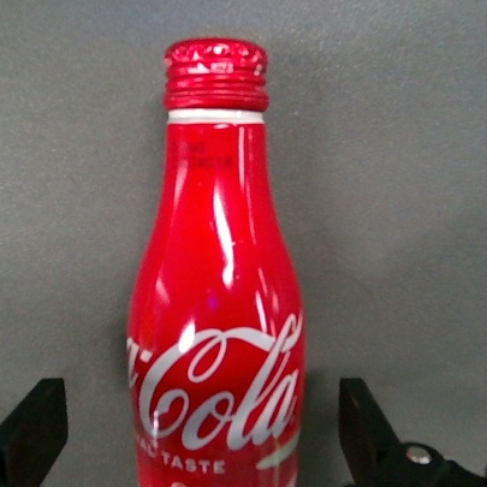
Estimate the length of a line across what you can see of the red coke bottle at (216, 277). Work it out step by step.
Actual size ~ 4.4 cm
Endpoints: (137, 277), (295, 277)
Size in pixels = 295 - 137 = 158 px
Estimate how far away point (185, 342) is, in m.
0.116
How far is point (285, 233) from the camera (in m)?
0.160
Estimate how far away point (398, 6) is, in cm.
14.9
